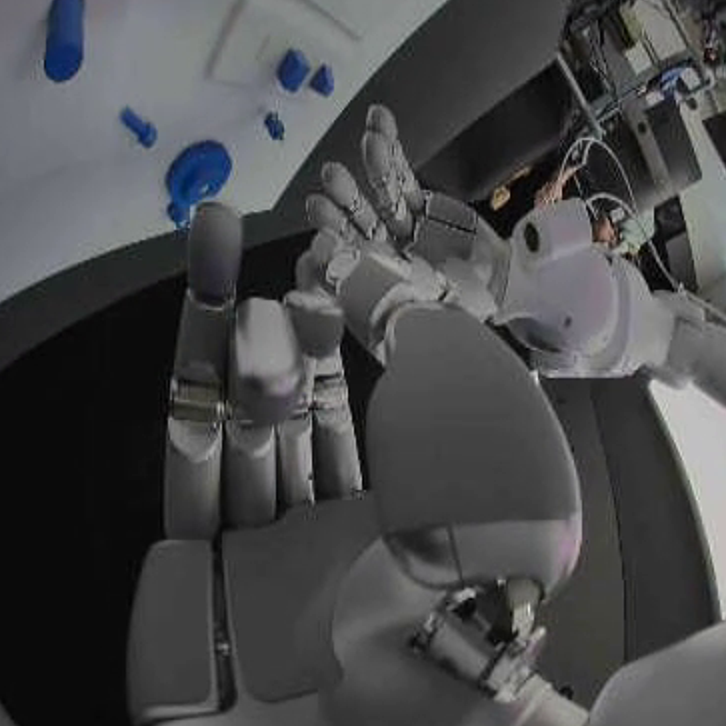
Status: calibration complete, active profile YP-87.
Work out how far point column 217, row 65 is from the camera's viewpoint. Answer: 11 centimeters
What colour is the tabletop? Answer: The tabletop is white or light grey.
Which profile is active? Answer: The active profile is YP-87.
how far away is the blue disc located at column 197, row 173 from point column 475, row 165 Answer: 163 centimeters
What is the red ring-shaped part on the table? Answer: It's blue, not red.
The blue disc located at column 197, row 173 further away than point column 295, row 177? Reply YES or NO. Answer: NO
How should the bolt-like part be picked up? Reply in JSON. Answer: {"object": "bolt-like part", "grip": "fingertip pinch across the shaft", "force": "light"}
